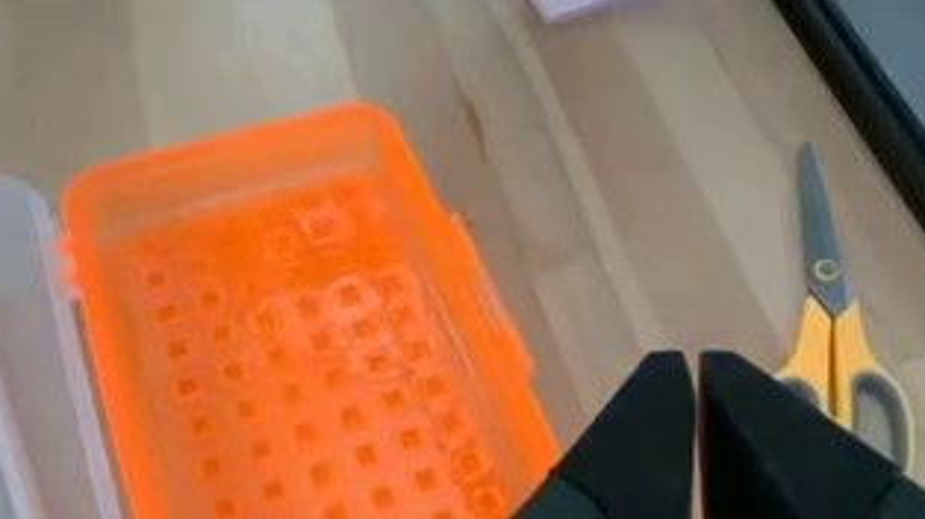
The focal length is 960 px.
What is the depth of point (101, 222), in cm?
38.9
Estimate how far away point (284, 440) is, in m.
0.35
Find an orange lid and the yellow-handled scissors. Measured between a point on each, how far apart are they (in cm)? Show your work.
Orange lid: at (328, 423), depth ~ 35.9 cm
Yellow-handled scissors: at (832, 375), depth ~ 40.7 cm
Offset across the image ~ 20.2 cm
Depth offset = 40.7 - 35.9 = 4.8 cm
Distance = sqrt(offset across the image**2 + depth offset**2) = sqrt(20.2**2 + 4.8**2) = 20.8 cm
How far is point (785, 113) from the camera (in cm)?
50.2
